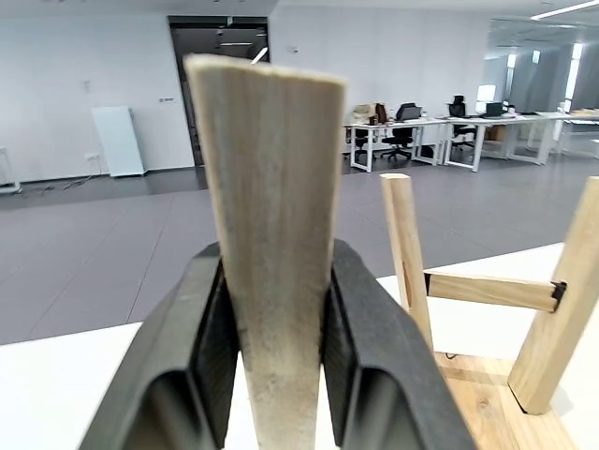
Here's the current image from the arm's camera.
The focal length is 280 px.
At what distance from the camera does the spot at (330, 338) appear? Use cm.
It's 6.5 centimeters away.
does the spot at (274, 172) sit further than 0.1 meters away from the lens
nope
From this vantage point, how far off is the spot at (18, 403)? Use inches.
Around 12.5 inches.
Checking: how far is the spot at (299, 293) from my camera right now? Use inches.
Close to 2.5 inches.
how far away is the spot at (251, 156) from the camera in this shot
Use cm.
Around 5.4 centimeters.
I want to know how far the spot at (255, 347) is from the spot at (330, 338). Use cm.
Estimated: 2.0 centimeters.
